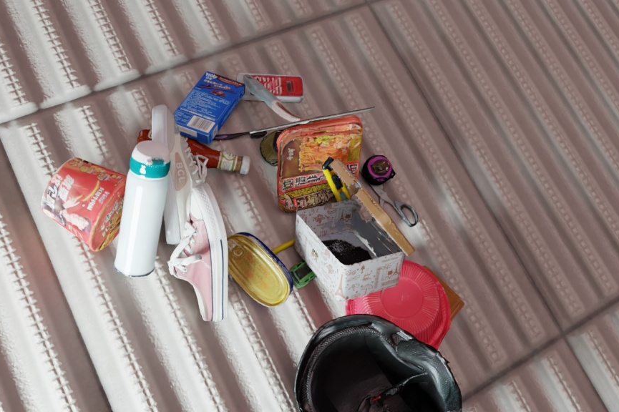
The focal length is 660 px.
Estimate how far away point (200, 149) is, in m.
1.166
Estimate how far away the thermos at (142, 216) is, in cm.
106.6
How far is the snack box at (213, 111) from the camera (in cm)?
122.5
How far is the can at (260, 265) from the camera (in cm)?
114.1
